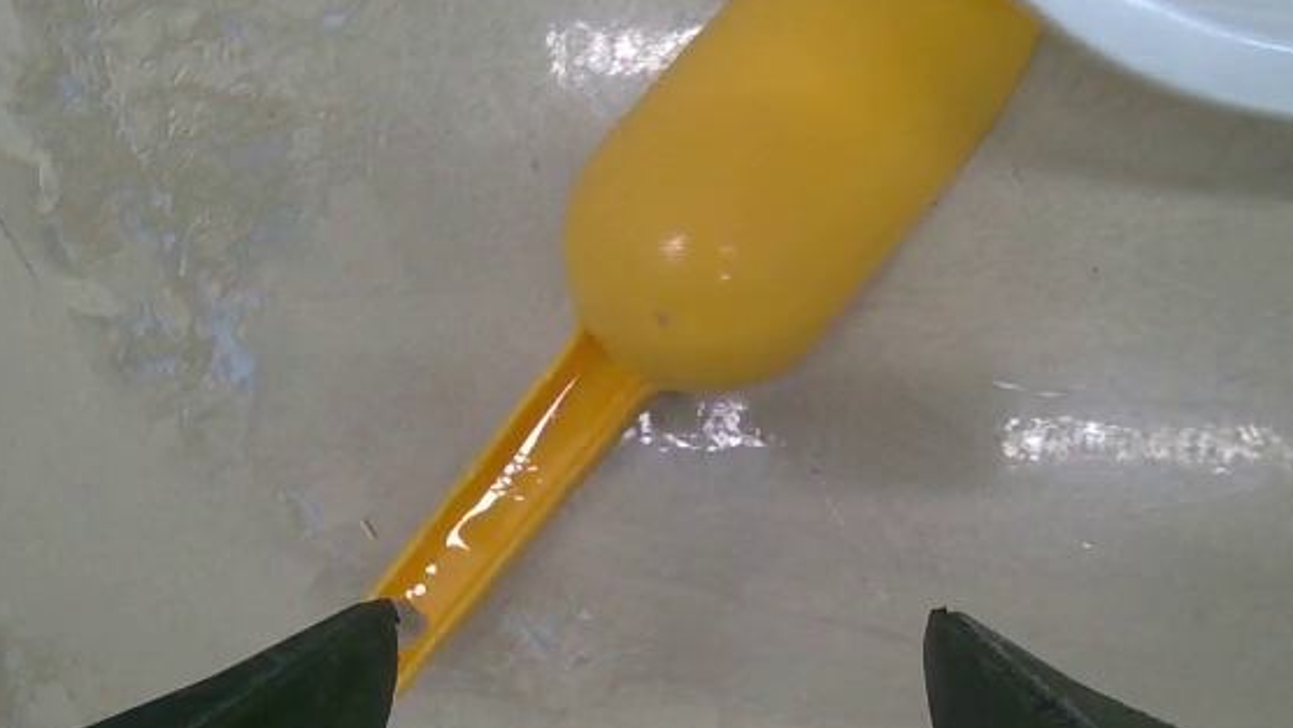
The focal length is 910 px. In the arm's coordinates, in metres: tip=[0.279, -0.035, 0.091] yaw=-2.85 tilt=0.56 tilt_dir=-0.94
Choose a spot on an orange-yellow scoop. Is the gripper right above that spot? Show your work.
Orange-yellow scoop: pixel (780, 161)
Going straight down, the gripper lands at: (736, 476)
Offset right in the image ~ 0.013 m
Offset up in the image ~ 0.072 m
Image right, in the arm's axes = (cos(yaw), sin(yaw)) = (cos(-2.85), sin(-2.85)) = (-0.958, -0.287)
Image up, in the arm's axes = (-sin(yaw), cos(yaw)) = (0.287, -0.958)
Move = offset right * image right + offset up * image up = 0.013 * (-0.958, -0.287) + 0.072 * (0.287, -0.958) = (0.008, -0.073) m
New position = tip + move = (0.279, -0.035) + (0.008, -0.073) = (0.287, -0.108) m
Length of the move = sqrt(0.008**2 + (-0.073)**2) = 0.073 m
Lined up (within 0.02 m)? 0.073 >= 0.02, so no
